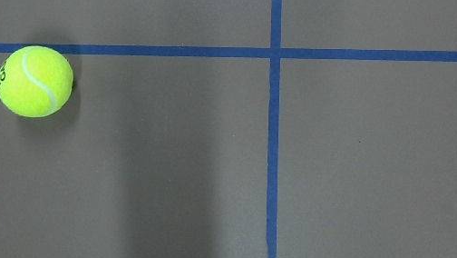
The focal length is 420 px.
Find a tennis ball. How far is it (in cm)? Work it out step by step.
Position in the image: (36, 75)
Opposite edges: (34, 46), (34, 116)
Apparent size = 116 − 46 = 70 px
True size ≈ 6.4 cm
Distance from the camera = focal length × true size / apparent size = 420 × 6.4 / 70 = 38.4 cm
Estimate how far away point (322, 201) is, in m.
0.401
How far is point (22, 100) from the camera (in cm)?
37.3
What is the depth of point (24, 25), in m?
0.443
